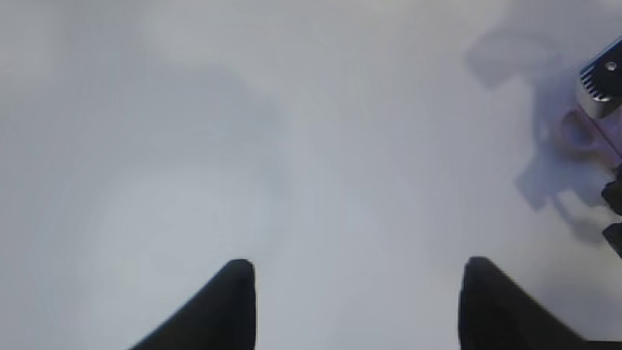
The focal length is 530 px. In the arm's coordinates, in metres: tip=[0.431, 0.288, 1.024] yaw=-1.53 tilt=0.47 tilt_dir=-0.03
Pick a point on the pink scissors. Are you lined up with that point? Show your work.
Pink scissors: pixel (603, 140)
Going straight down, the gripper lands at: (338, 235)
Offset right in the picture ≈ 0.188 m
Offset up in the picture ≈ 0.069 m
Picture right, in the arm's axes = (cos(yaw), sin(yaw)) = (cos(-1.53), sin(-1.53)) = (0.041, -0.999)
Picture up, in the arm's axes = (-sin(yaw), cos(yaw)) = (0.999, 0.041)
Move = offset right × picture right + offset up × picture up = 0.188 × (0.041, -0.999) + 0.069 × (0.999, 0.041) = (0.077, -0.185) m
New position = tip + move = (0.431, 0.288) + (0.077, -0.185) = (0.508, 0.103) m
Distance to move = √(0.077² + (-0.185)²) = 0.200 m
Lined up (within 0.02 m)? 0.200 ≥ 0.02, so no
